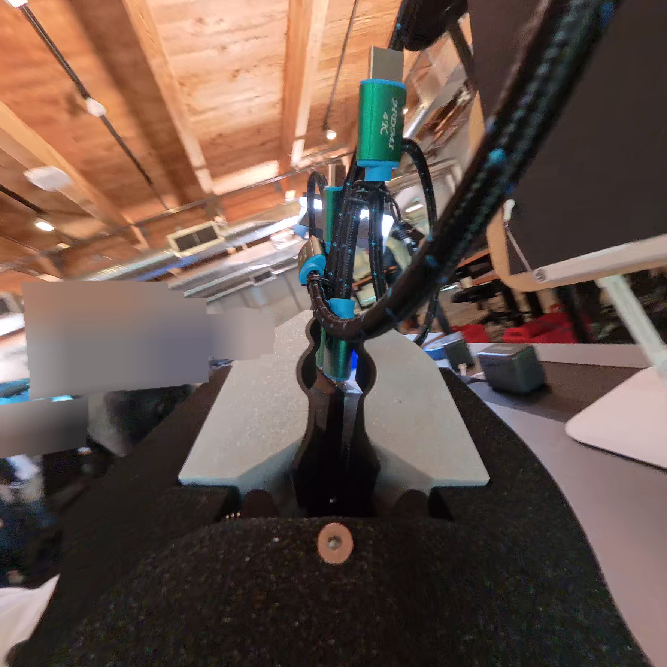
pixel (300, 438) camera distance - 72 mm
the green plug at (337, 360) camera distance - 122 mm
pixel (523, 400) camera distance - 392 mm
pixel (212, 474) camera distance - 65 mm
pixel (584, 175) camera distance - 244 mm
